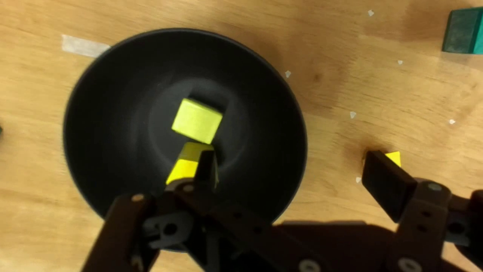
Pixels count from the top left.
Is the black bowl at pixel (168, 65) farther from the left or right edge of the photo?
right
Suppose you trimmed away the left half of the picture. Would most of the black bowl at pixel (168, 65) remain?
no
